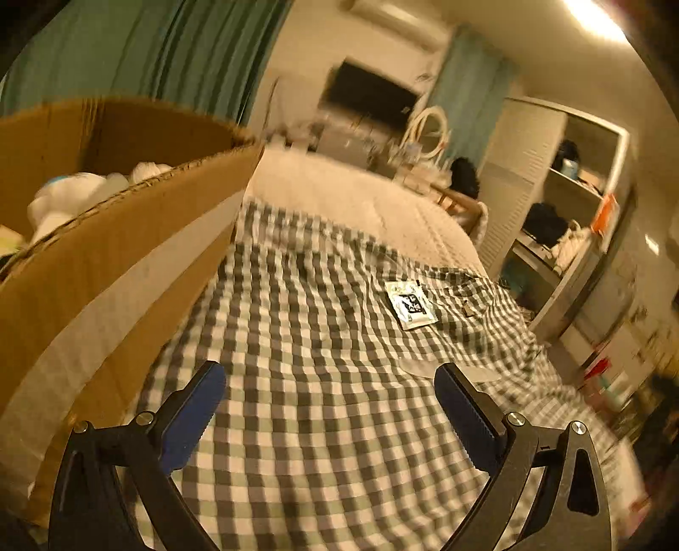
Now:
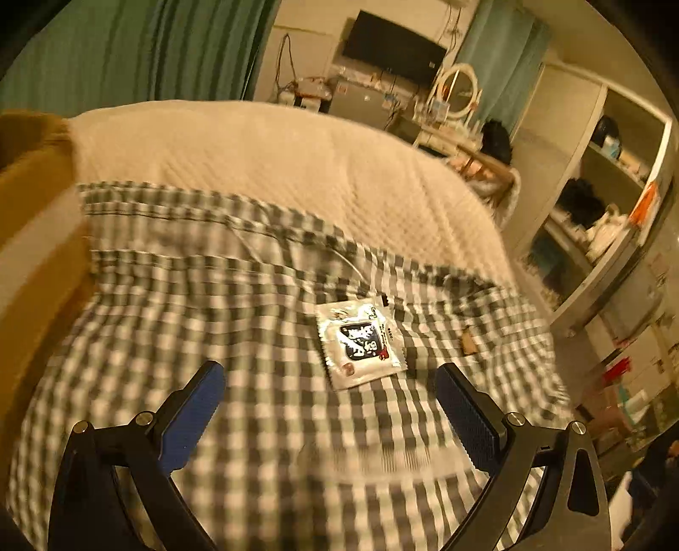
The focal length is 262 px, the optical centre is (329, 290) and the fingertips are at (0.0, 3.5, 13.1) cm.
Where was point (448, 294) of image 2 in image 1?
[449, 284]
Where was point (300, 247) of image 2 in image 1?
[365, 251]
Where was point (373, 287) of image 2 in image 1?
[408, 276]
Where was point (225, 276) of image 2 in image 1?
[328, 266]
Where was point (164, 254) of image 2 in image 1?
[280, 249]
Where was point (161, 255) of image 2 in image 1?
[278, 249]
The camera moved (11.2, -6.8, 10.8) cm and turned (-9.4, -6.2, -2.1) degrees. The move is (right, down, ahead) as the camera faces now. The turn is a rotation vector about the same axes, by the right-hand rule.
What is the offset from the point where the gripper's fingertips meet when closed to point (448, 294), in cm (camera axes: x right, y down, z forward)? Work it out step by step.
Match in image 1: (449, 284)
Lens distortion: small
Without the rotation = (449, 284) rotated by (9.4, 6.2, 2.1) degrees = (489, 244)
Disparity in y = 244 − 294 = -50 px
Pixels from centre = 244 − 290 = -46 px
Depth = (focal length × move down − pixels from centre × move ahead) ÷ disparity = (262 × (-6.8) − (-46) × 10.8) ÷ (-50) = (-1781.6 − (-496.8)) ÷ (-50) = -1284.8 ÷ (-50) = 25.7 cm
Right of the camera ≈ 12.6 cm
Down from the camera ≈ 0.4 cm
Offset = (right, down, depth) − fingertips = (12.6, 0.4, 25.7) − (0.0, 3.5, 13.1) = (12.6, -3.1, 12.6) cm
Between the fingers? no
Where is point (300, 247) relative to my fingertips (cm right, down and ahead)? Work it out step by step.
Match in image 1: (365, 251)
Lens distortion: small
Without the rotation = (365, 251) rotated by (9.4, 6.2, 2.1) degrees = (399, 206)
Disparity in x = 399 − 300 = 99 px
Pixels from centre = 399 − 329 = 70 px
Depth = (focal length × move right − pixels from centre × move ahead) ÷ disparity = (262 × 11.2 − 70 × 10.8) ÷ 99 = (2934.4 − 756) ÷ 99 = 2178.4 ÷ 99 = 22.0 cm
Right of the camera = (x − centre x) × depth ÷ focal length = (300 − 329) × 22.0 ÷ 262 = -2.4 cm
Down from the camera = (y − centre y) × depth ÷ focal length = (247 − 290) × 22.0 ÷ 262 = -3.6 cm
Offset = (right, down, depth) − fingertips = (-2.4, -3.6, 22.0) − (0.0, 3.5, 13.1) = (-2.4, -7.1, 8.9) cm
Between the fingers? no
